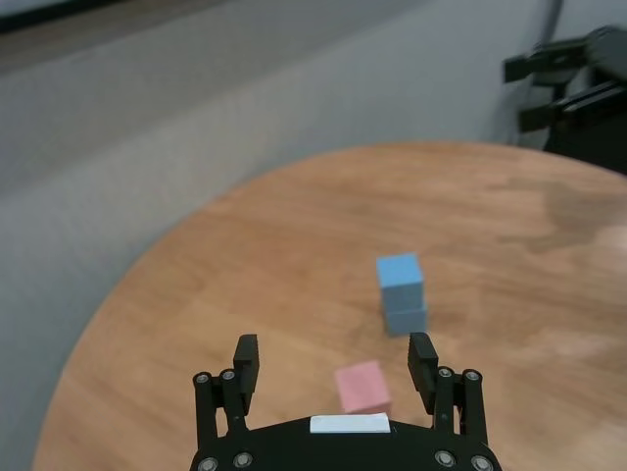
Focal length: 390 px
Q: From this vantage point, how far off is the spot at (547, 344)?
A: Around 27.6 cm
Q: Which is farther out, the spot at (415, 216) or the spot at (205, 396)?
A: The spot at (415, 216)
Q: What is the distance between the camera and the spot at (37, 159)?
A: Around 35.3 cm
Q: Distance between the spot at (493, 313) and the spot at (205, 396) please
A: Around 24.8 cm
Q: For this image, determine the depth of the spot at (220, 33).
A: Around 43.4 cm
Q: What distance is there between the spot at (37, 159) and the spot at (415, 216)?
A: Around 37.3 cm
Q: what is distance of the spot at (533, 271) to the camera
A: Around 32.8 cm
